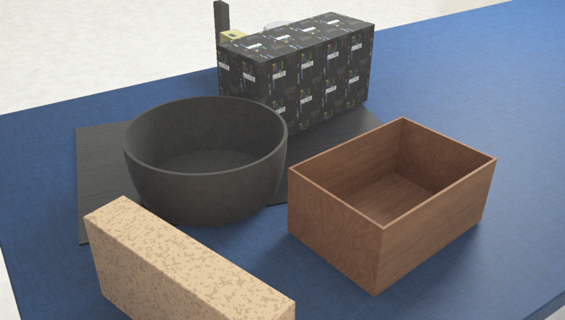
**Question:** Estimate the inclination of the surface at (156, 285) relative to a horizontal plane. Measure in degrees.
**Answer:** About 90 deg

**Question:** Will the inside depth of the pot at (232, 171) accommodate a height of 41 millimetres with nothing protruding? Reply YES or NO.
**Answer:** YES

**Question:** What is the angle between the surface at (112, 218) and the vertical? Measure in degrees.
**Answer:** About 90 deg

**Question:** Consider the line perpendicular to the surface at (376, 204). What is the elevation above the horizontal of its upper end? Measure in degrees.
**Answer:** About 90 deg

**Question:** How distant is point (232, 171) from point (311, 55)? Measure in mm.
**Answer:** About 262 millimetres

